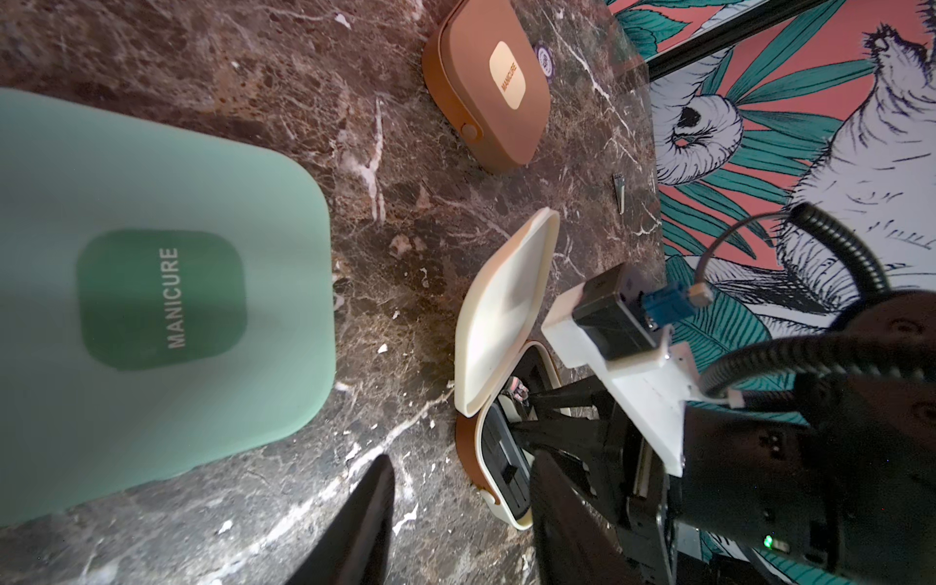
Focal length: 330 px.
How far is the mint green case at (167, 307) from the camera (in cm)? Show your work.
Real size ≈ 10.5 cm
Opposite edges: (167, 126), (167, 477)
Size in pixels = 477 - 126 = 351 px
Distance = focal length × real size / size in pixels = 330 × 10.5 / 351 = 9.9 cm
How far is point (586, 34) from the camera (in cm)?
44.1
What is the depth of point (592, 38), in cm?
45.5
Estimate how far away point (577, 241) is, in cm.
37.5
